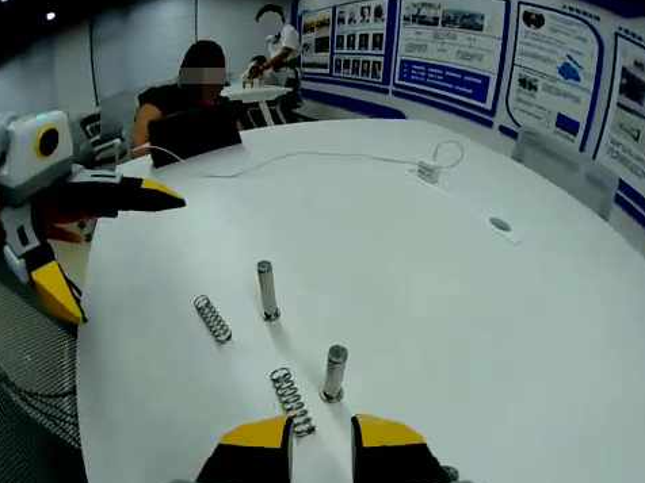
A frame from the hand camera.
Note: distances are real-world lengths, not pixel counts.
Measured point to point, the point at [156, 452] and the point at [160, 328] are 118 mm apart.
The point at [483, 142] appears at a camera distance of 1987 mm.
From the viewpoint of this photo, the point at [445, 338] is 228 mm away.
The camera is separated from the point at [274, 229] by 358 mm.
Of the point at [160, 328] and the point at [205, 371], nearest the camera position is the point at [205, 371].
